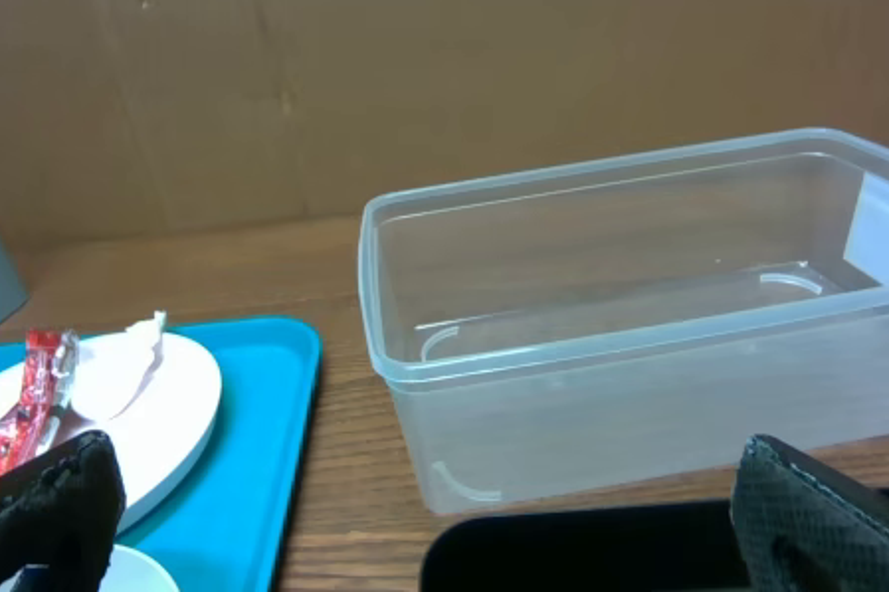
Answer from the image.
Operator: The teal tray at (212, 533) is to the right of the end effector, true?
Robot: no
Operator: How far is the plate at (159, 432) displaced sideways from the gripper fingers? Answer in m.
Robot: left: 0.156 m
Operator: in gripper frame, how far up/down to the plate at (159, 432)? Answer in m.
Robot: down: 0.190 m
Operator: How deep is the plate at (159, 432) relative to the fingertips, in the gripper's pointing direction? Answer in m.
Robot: 0.218 m
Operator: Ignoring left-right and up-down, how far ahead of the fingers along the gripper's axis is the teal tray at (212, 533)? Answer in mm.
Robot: 151 mm
